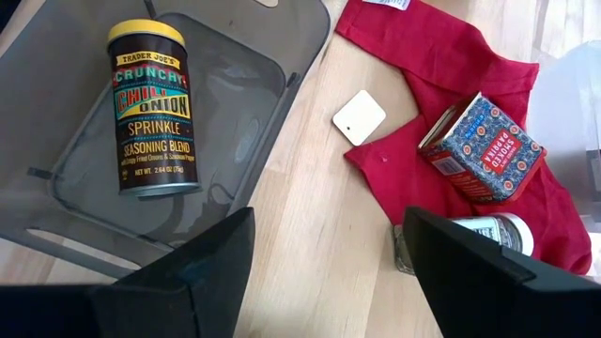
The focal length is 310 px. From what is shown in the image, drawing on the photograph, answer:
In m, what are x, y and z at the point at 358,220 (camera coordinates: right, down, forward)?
(0.051, 0.045, 0.268)

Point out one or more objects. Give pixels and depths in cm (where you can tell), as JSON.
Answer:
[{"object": "yellow-labelled jar", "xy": [153, 107], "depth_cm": 18.6}, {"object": "red cloth", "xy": [441, 65], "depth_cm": 30.3}, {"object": "small white tag", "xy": [358, 116], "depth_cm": 28.4}, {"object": "white-capped bottle", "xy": [488, 230]}, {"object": "patterned tin", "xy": [481, 145], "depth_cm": 25.6}]

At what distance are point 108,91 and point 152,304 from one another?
23.9cm

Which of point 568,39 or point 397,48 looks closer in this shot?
point 397,48

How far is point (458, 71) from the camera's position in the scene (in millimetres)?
299

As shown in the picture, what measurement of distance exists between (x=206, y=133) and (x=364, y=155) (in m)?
0.136

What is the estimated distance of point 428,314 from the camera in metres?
0.269

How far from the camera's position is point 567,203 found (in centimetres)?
27.5

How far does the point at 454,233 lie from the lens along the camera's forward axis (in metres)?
0.083

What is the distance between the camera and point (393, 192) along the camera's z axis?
0.276 m

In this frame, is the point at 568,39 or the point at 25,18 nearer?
the point at 25,18

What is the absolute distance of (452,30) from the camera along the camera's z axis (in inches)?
12.01

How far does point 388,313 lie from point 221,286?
0.754 feet

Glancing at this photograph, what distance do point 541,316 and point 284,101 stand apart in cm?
24.0

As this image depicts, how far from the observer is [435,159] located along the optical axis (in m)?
0.276

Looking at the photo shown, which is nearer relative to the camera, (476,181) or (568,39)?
(476,181)

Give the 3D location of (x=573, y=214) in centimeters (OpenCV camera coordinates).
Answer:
(24.7, 4.1, 27.2)

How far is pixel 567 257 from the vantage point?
0.277 m
